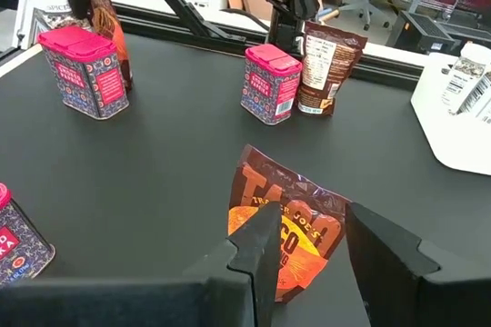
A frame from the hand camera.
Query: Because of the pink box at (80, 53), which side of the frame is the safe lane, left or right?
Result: Right
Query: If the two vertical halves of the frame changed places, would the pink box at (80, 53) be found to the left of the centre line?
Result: No
